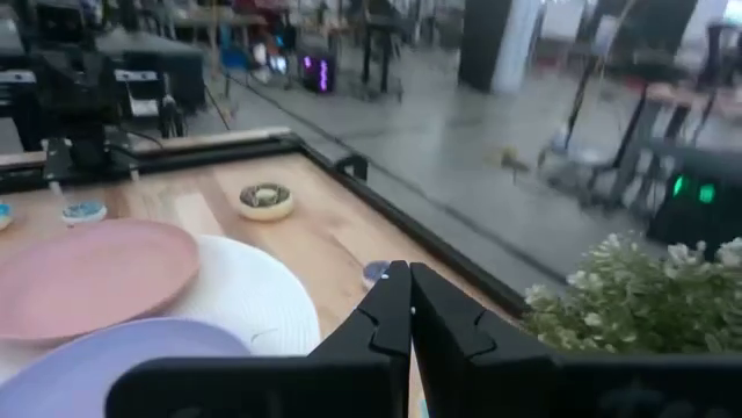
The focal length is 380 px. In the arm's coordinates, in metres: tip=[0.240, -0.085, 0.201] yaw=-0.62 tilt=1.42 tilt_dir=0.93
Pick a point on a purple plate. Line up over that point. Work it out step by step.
Purple plate: at (60, 387)
Where the gripper would land: below the picture
Error right in the picture ≈ -0.221 m
Error up in the picture ≈ 0.095 m
Picture right, in the arm's axes = (cos(yaw), sin(yaw)) = (cos(-0.62), sin(-0.62)) = (0.814, -0.581)
Picture up, in the arm's axes = (-sin(yaw), cos(yaw)) = (0.581, 0.814)
Move = error right * picture right + error up * picture up = -0.221 * (0.814, -0.581) + 0.095 * (0.581, 0.814) = (-0.125, 0.206) m
New position = tip + move = (0.240, -0.085) + (-0.125, 0.206) = (0.115, 0.121) m
Length of the move = sqrt((-0.125)^2 + 0.206^2) = 0.241 m
Already lined up (within 0.02 m)? 0.241 >= 0.02, so no
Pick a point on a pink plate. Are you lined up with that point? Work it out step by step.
Pink plate: at (96, 278)
Where the gripper would land: below the picture
Error right in the picture ≈ -0.278 m
Error up in the picture ≈ 0.226 m
Picture right, in the arm's axes = (cos(yaw), sin(yaw)) = (cos(-0.62), sin(-0.62)) = (0.814, -0.581)
Picture up, in the arm's axes = (-sin(yaw), cos(yaw)) = (0.581, 0.814)
Move = error right * picture right + error up * picture up = -0.278 * (0.814, -0.581) + 0.226 * (0.581, 0.814) = (-0.095, 0.345) m
New position = tip + move = (0.240, -0.085) + (-0.095, 0.345) = (0.145, 0.260) m
Length of the move = sqrt((-0.095)^2 + 0.345^2) = 0.358 m
Lined up (within 0.02 m)? 0.358 >= 0.02, so no
